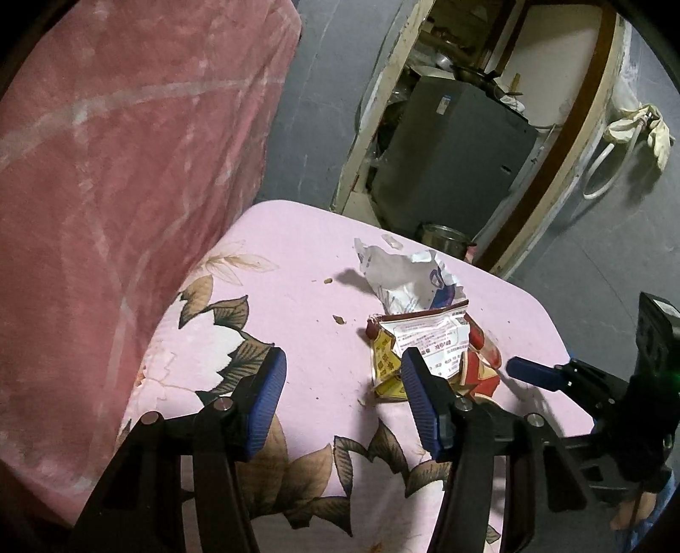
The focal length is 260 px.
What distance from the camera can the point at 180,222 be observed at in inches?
7.11

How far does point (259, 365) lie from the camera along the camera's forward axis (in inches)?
5.17

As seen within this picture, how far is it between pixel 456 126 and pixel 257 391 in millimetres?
1136

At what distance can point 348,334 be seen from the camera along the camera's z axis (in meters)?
0.172

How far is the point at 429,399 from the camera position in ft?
0.268

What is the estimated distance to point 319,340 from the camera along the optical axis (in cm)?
16.0

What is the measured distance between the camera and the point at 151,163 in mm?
112

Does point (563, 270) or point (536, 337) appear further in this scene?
point (563, 270)

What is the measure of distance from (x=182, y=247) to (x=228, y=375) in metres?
0.138

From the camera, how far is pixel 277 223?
0.232 m

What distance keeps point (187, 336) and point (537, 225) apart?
3.517ft

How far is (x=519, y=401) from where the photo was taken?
17.5 cm

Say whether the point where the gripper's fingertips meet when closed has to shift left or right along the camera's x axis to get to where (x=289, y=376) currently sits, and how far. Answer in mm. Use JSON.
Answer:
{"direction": "left", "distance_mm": 28}

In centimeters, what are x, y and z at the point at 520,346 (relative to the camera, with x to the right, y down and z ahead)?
(19.8, 6.6, 23.2)

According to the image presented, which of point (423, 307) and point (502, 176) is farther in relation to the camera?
point (502, 176)

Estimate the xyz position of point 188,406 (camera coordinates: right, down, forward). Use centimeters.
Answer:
(-7.3, 5.8, 10.0)

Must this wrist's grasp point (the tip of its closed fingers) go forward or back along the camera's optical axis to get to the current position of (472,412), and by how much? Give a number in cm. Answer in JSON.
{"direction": "back", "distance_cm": 5.8}

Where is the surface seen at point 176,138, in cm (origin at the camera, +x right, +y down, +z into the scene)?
(-11.0, -9.9, 12.8)

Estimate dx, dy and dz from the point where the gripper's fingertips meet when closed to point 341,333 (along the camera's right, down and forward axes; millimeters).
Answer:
(1, -4, 40)

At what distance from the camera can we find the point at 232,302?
0.153m

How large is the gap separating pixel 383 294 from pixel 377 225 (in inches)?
47.74

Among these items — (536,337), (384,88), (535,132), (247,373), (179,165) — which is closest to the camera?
(247,373)

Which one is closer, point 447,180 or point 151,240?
point 151,240

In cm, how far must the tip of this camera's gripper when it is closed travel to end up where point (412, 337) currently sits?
5.0

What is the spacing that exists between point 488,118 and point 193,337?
1.222 meters

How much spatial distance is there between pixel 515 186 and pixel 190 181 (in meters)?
1.390

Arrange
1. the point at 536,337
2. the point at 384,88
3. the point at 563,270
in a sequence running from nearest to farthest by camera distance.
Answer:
the point at 536,337 → the point at 384,88 → the point at 563,270
